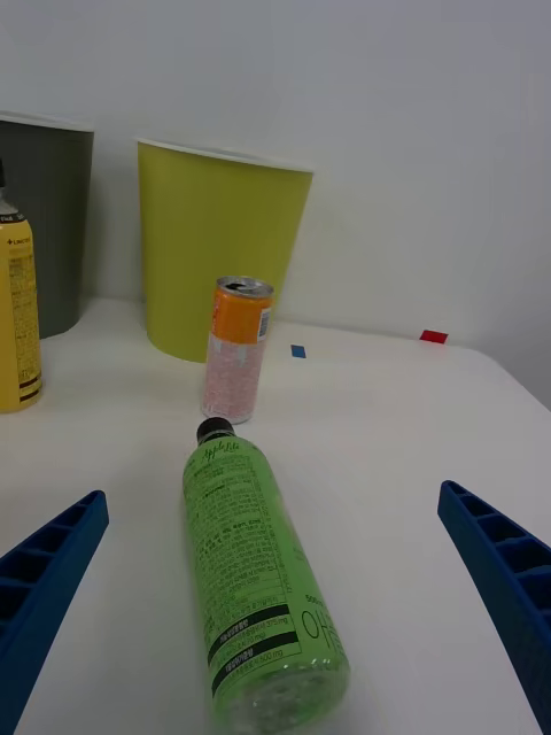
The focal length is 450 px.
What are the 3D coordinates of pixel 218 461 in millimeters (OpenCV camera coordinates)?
(-36, 60, 294)

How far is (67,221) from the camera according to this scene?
48.8 centimetres

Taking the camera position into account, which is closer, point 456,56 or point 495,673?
point 495,673

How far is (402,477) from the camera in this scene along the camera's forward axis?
415mm

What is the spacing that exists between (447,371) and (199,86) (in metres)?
0.500

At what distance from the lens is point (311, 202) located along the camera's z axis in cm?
62.5

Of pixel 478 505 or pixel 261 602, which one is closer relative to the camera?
pixel 478 505

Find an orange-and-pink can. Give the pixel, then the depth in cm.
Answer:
(237,349), 39.8 cm

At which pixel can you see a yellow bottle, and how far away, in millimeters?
[17,316], 361 millimeters

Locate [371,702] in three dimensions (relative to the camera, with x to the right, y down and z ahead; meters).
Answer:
(0.052, 0.178, 0.238)

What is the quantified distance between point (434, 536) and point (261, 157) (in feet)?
1.632

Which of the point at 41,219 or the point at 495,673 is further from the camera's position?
the point at 41,219

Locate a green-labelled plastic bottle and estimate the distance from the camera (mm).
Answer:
(253, 564), 226 mm

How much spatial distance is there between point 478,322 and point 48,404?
0.636 m

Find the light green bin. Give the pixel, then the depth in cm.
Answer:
[217,248], 46.8 cm

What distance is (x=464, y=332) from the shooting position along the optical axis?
73.9cm

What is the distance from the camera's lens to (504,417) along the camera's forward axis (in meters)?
0.555

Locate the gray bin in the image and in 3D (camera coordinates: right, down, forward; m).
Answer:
[46, 217], at (-0.235, -0.156, 0.462)

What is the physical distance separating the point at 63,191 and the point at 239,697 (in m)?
0.472

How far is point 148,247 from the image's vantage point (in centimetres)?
50.2

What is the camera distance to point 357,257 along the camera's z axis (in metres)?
0.668

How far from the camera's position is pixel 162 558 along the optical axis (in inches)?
11.57
